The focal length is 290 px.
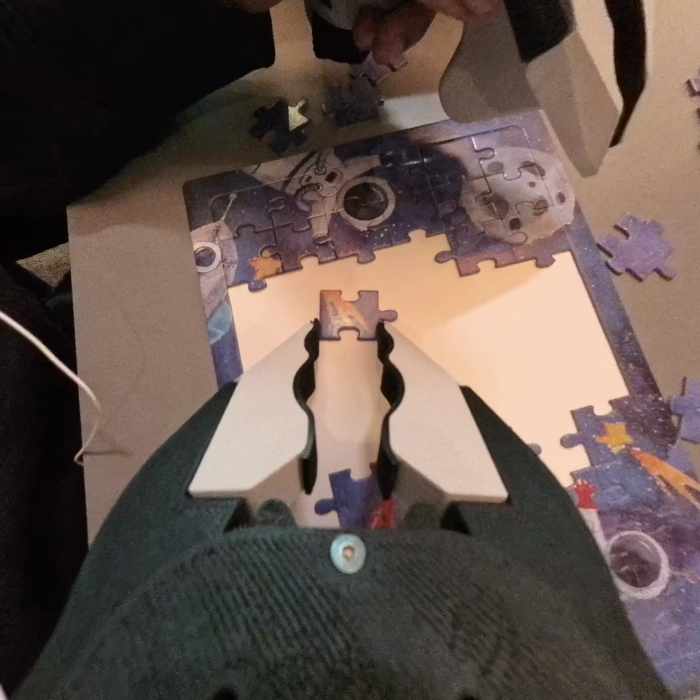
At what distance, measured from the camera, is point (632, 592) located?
133 millimetres

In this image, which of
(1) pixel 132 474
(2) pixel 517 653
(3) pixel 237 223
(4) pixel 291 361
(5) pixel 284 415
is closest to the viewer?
(2) pixel 517 653

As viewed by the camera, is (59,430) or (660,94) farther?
(660,94)

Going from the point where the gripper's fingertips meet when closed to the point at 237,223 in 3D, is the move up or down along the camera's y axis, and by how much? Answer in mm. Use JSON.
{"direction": "up", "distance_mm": 58}

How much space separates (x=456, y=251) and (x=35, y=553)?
25.8 cm

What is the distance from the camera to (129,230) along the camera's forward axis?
169mm

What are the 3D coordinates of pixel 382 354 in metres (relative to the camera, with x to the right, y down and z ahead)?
(0.014, 0.002, 0.129)

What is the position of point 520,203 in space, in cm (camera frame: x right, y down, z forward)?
(9.7, -8.3, 16.7)

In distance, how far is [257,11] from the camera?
140 millimetres

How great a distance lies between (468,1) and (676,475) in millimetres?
215

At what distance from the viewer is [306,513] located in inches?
5.58

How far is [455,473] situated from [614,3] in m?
0.171

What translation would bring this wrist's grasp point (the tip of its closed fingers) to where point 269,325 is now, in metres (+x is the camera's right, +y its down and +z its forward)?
(-0.043, 0.001, 0.005)

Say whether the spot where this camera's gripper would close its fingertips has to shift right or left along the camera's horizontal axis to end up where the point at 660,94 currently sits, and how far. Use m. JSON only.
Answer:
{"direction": "right", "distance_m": 0.187}

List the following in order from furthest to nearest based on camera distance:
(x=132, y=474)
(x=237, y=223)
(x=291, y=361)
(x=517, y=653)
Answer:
(x=237, y=223) → (x=132, y=474) → (x=291, y=361) → (x=517, y=653)

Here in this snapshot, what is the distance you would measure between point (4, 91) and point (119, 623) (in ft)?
0.708

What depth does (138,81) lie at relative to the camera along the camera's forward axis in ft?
0.468

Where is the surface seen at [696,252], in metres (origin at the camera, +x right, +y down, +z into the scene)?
(0.189, -0.053, 0.160)

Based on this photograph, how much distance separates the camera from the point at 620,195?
0.167 m

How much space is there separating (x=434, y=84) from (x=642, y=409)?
0.715 feet

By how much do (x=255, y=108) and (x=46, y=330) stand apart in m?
0.177

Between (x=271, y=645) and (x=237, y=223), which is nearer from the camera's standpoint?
(x=271, y=645)

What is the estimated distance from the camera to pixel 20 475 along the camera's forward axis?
140mm

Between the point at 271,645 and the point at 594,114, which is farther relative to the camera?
the point at 594,114

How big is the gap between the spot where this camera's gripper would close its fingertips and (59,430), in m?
0.163

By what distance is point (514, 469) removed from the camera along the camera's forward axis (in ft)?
0.223

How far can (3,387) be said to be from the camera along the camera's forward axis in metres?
0.141
